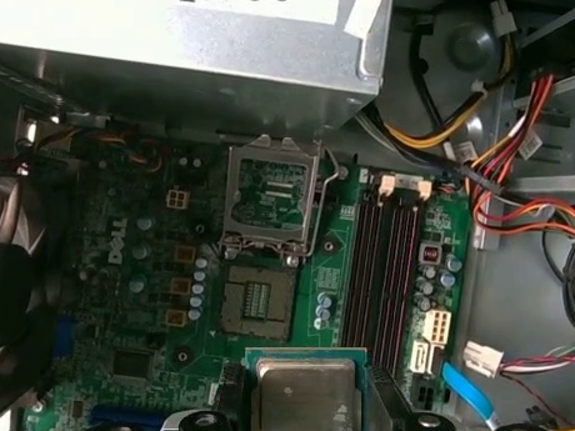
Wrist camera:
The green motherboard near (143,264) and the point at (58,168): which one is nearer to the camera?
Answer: The point at (58,168).
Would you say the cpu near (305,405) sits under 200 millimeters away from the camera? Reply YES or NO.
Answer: YES.
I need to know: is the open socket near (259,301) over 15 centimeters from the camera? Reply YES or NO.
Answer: YES.
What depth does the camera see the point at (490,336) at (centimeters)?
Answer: About 31.1 centimeters.
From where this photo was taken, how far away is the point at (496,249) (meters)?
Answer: About 0.310 meters.
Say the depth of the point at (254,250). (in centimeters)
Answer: About 28.6 centimeters.
